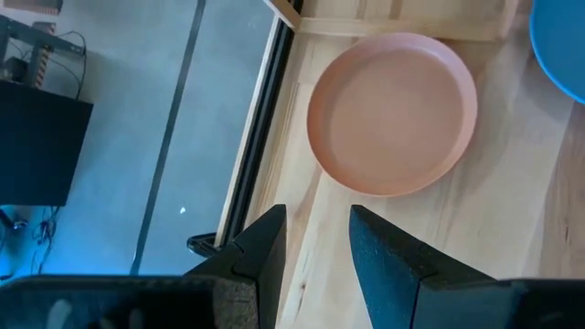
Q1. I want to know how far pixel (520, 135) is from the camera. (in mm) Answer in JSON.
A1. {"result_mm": 283}

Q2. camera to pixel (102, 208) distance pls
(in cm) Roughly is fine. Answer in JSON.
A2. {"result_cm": 212}

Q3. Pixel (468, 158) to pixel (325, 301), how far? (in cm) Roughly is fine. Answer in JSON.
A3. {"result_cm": 23}

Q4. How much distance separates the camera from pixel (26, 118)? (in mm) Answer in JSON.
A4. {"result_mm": 2023}

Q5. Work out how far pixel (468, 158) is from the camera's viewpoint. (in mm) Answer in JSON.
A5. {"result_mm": 303}

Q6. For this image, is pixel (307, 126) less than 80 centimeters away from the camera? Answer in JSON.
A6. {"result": true}

